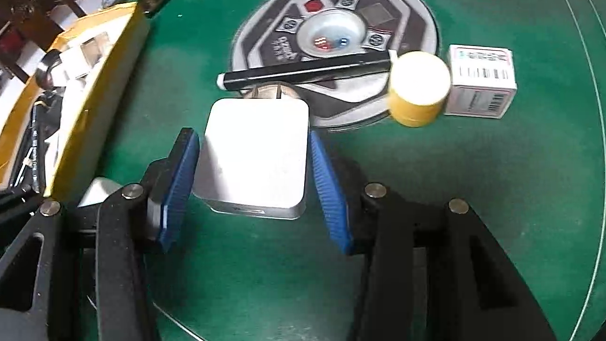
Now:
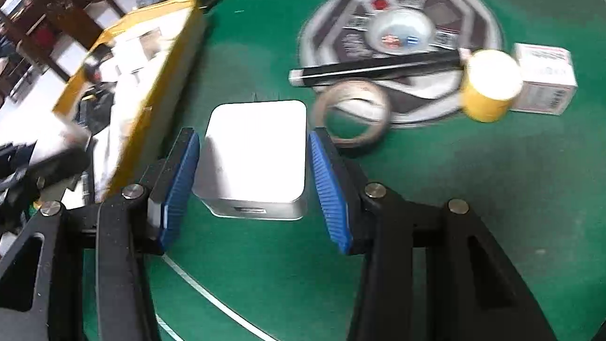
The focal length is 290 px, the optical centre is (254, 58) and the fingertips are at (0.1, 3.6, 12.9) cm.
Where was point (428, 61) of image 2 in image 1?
[356, 64]
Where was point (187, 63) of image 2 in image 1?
[127, 68]
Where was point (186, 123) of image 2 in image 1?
[125, 127]
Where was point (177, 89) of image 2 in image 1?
[116, 93]
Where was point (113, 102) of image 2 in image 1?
[61, 107]
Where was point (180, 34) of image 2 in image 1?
[118, 41]
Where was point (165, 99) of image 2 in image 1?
[103, 104]
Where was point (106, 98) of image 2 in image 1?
[55, 103]
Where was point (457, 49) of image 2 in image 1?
[387, 51]
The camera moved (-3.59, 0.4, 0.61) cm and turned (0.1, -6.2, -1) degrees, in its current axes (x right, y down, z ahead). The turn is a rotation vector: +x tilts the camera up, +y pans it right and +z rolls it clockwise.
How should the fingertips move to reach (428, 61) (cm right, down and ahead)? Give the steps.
Same point in image 1: (356, 64)
Lens distortion: too large to triangulate
Estimated depth ≈ 19.1 cm
Right of the camera ≈ 13.2 cm
Down from the camera ≈ 0.2 cm
From the fingertips = (right, down, depth) − fingertips = (13.2, 0.2, 19.1) − (0.1, 3.6, 12.9) = (13.1, -3.4, 6.2) cm
Would closing now pinch that exact spot? no
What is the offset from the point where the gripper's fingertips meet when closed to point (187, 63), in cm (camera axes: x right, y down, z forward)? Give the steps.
Same point in image 1: (127, 68)
Lens distortion: too large to triangulate
Estimated depth ≈ 32.4 cm
Right of the camera = (x − centre x) × depth ÷ focal length = (187 − 254) × 32.4 ÷ 290 = -7.5 cm
Down from the camera = (y − centre y) × depth ÷ focal length = (63 − 58) × 32.4 ÷ 290 = 0.6 cm
From the fingertips = (right, down, depth) − fingertips = (-7.5, 0.6, 32.4) − (0.1, 3.6, 12.9) = (-7.6, -3.0, 19.5) cm
Would closing now pinch that exact spot? no
